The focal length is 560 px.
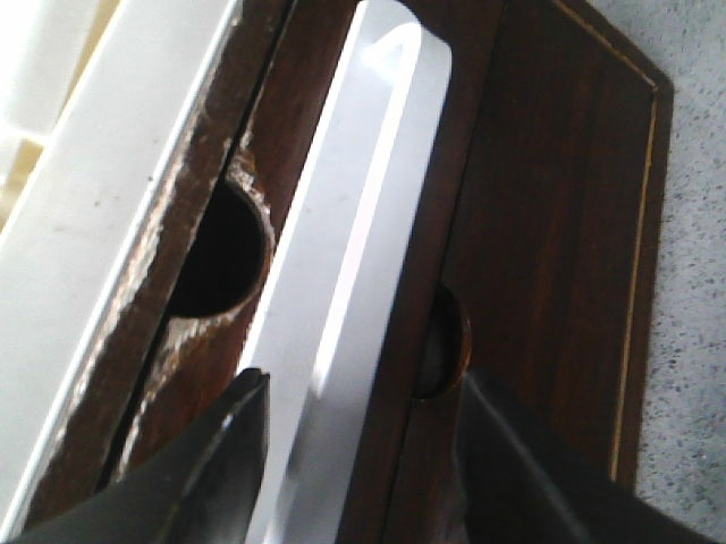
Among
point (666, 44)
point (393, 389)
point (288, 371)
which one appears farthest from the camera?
point (666, 44)

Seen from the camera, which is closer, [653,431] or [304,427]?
[304,427]

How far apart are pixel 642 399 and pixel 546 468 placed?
0.186 m

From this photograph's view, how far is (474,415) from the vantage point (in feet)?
0.317

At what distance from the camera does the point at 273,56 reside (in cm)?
17.2

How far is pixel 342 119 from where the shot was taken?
16.3 centimetres

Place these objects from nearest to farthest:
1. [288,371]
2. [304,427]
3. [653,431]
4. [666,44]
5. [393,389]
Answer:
[304,427] < [288,371] < [393,389] < [653,431] < [666,44]

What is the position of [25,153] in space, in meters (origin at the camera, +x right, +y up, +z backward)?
(-0.085, 0.024, -0.143)

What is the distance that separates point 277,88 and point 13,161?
0.073 metres

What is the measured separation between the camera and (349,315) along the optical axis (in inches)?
4.98

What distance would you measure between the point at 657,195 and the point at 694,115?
0.157ft

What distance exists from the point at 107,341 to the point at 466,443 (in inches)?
3.49

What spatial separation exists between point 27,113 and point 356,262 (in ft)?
0.302

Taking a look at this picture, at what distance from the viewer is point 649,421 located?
0.760ft

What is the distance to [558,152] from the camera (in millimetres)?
230

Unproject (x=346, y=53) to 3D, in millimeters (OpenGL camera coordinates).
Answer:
(-5, 57, -165)

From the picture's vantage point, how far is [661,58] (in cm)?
30.3

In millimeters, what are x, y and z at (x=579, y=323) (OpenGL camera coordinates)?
(85, -29, -222)

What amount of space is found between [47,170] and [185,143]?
0.112ft

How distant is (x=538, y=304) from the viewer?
21.1cm

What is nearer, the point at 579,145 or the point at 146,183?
the point at 146,183

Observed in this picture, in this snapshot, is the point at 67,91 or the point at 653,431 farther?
the point at 653,431

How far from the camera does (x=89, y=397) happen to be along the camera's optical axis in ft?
0.433
